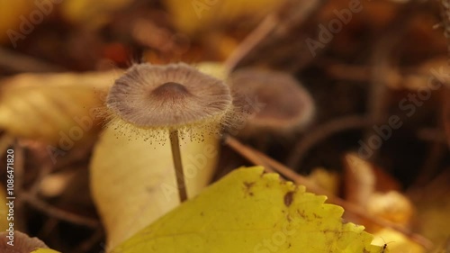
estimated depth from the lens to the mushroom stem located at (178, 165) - 14.9 cm.
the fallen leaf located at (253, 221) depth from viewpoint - 14.3 cm.
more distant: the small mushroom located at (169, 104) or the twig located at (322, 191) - The twig.
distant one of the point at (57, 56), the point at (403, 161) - The point at (57, 56).
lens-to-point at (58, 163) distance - 19.3 cm.
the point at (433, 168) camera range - 20.4 cm.
